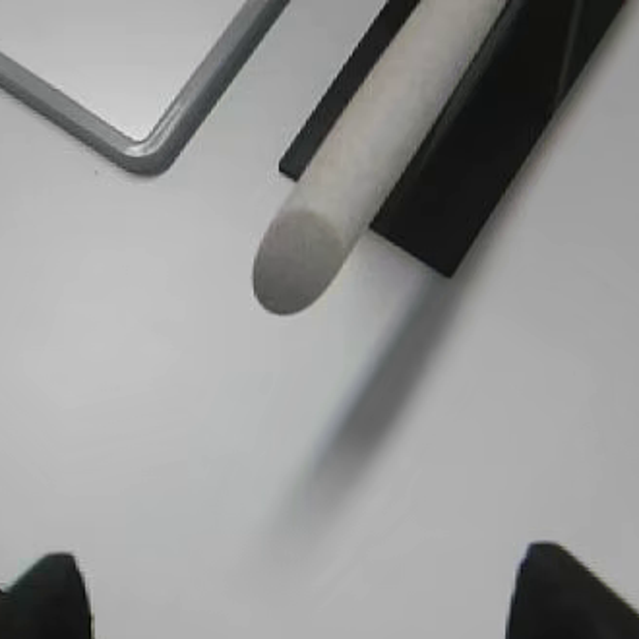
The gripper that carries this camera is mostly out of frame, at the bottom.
whats the distance to the handle @ <378, 134> from the gripper fingers
Use cm. Just the number. 12.4
